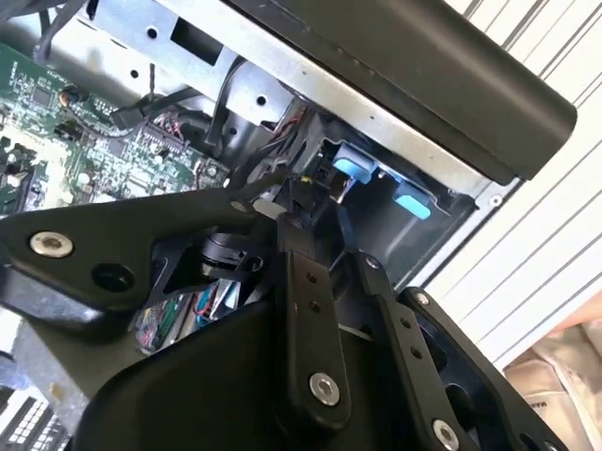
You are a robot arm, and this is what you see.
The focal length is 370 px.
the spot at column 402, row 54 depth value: 12.0 centimetres
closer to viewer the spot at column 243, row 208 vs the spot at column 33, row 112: the spot at column 243, row 208
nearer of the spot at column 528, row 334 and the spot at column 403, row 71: the spot at column 403, row 71
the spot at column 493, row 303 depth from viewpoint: 39.2 centimetres
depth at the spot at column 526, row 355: 62.2 centimetres
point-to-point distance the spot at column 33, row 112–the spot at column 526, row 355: 74.2 centimetres
